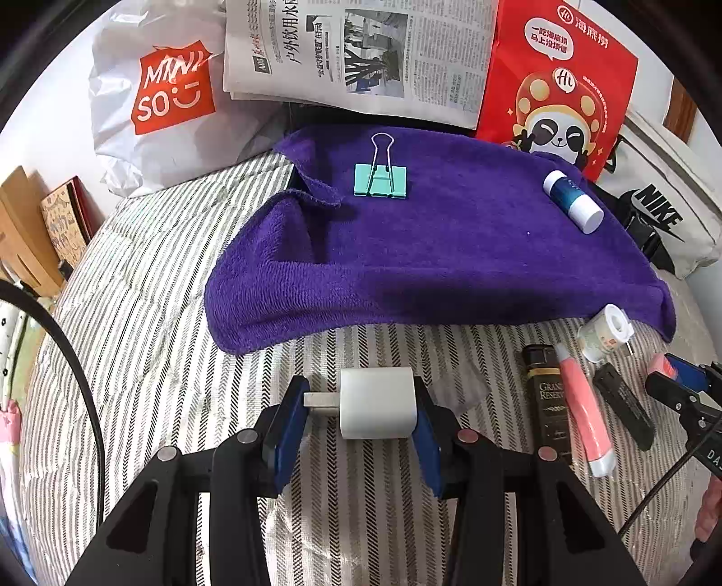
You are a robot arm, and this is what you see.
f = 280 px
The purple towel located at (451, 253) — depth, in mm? 175
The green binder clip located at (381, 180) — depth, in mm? 200
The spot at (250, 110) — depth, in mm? 205
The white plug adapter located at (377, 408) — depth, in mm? 97
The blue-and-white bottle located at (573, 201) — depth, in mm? 206
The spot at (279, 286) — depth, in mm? 112
